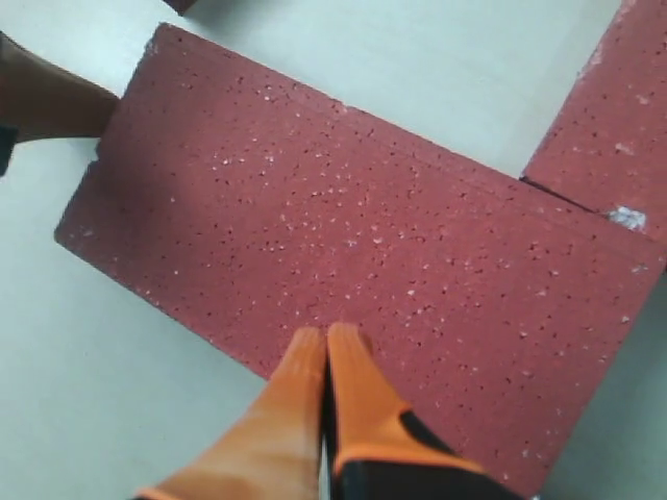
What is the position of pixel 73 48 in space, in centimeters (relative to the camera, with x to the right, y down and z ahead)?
(-15.8, -11.0, 31.7)

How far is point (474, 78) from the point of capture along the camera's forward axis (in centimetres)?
24.8

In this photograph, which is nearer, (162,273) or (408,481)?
(408,481)

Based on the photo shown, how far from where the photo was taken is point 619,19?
19.1 centimetres

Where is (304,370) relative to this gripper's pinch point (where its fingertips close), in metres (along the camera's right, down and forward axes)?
(-0.004, -0.006, -0.027)

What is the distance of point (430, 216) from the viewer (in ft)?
0.664

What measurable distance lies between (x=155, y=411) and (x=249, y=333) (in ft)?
0.348

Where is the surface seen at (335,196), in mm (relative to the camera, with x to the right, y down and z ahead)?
(1, -13, 212)

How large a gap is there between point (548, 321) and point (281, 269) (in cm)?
10.5

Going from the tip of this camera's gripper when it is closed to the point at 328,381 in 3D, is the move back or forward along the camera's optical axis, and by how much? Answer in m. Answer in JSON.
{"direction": "back", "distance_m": 0.025}

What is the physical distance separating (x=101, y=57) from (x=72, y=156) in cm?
6.2

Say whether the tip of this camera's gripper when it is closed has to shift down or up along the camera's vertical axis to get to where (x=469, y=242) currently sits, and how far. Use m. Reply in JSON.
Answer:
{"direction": "up", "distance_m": 0.026}

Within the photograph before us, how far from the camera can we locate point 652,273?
181 mm

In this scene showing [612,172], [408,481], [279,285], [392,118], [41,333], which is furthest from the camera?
[41,333]

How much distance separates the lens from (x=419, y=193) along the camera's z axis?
8.03 inches

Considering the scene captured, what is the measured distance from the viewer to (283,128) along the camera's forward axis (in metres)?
0.220

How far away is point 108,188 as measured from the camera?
0.786 ft

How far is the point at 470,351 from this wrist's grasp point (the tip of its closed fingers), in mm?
93

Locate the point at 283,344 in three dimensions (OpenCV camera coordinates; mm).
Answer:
(-20, 48, 212)

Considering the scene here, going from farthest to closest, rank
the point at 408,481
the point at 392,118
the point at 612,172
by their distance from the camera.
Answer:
1. the point at 392,118
2. the point at 612,172
3. the point at 408,481

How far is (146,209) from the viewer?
0.234 m

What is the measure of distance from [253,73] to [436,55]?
92mm

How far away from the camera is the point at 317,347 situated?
0.102 metres

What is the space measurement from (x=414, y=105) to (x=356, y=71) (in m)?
0.036

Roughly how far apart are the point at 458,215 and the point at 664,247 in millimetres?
71

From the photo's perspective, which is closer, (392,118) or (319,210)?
(319,210)

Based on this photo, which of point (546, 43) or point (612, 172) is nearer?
point (612, 172)
